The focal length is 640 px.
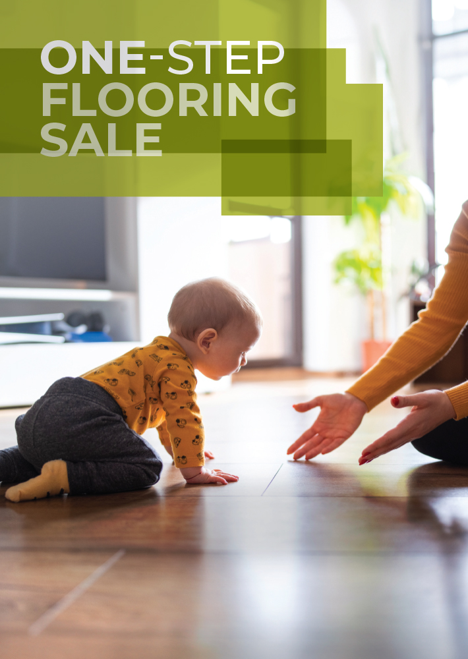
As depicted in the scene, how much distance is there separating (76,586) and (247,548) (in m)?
0.19

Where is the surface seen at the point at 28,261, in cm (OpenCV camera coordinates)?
(-84, -27, 259)

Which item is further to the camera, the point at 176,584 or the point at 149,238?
the point at 149,238

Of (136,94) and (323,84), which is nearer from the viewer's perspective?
(136,94)

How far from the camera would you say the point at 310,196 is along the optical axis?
4.06 meters

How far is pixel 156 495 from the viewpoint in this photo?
942 mm

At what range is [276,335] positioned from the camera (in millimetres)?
4383

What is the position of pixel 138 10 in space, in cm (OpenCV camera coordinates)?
(-43, -143, 285)

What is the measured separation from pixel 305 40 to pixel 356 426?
11.7 feet

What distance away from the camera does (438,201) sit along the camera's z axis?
450cm

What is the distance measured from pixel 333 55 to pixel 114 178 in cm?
193

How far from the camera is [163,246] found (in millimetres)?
2893

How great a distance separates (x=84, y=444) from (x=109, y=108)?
7.40ft

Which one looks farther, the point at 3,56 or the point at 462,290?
the point at 3,56

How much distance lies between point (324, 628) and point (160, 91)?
2888 mm

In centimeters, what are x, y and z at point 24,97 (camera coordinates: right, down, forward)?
(-87, -96, 263)

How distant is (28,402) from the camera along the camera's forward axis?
2.33 meters

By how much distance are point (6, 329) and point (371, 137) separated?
2699 mm

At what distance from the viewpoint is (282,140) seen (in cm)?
393

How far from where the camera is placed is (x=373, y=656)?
444mm

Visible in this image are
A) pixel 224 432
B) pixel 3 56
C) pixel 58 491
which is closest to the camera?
pixel 58 491

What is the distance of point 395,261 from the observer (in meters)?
4.25

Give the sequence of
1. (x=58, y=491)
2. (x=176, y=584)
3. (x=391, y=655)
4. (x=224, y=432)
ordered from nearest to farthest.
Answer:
(x=391, y=655) < (x=176, y=584) < (x=58, y=491) < (x=224, y=432)
